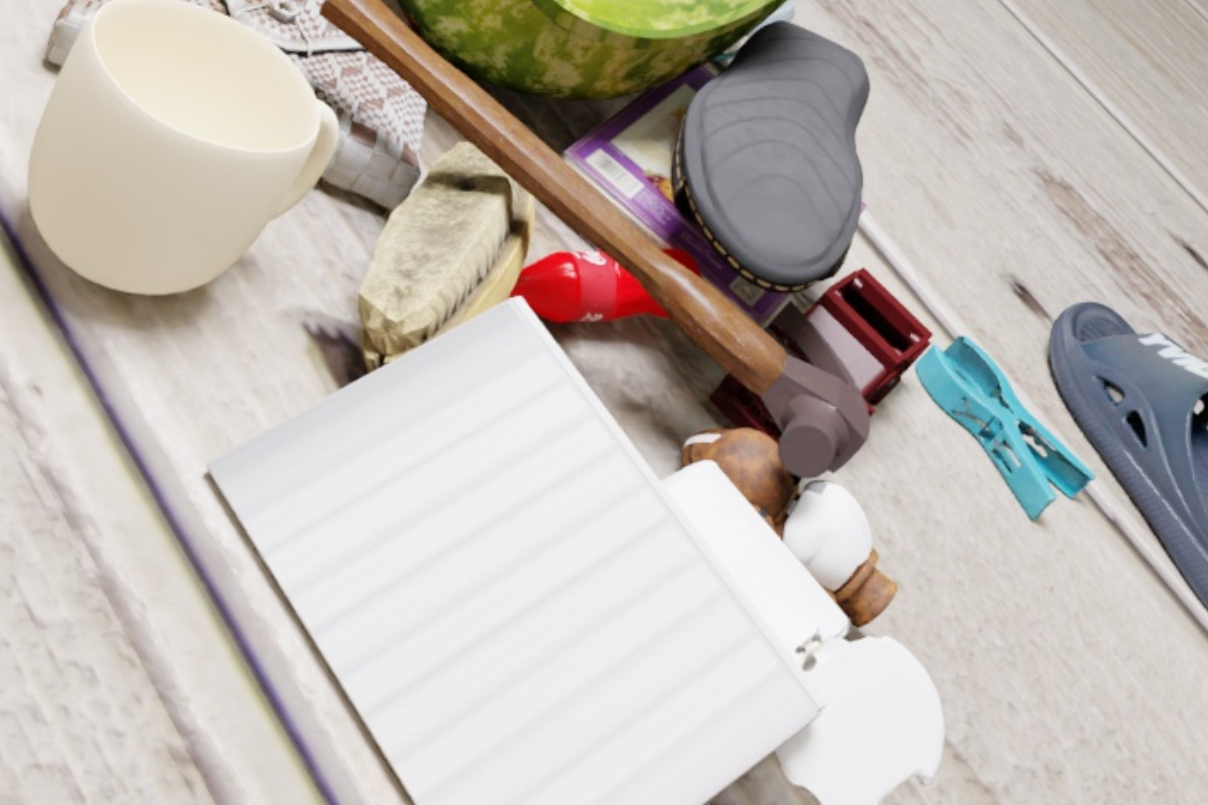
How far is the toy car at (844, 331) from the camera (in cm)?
86.3
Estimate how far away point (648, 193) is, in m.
0.884
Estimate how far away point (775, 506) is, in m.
0.698
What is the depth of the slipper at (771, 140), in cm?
85.4
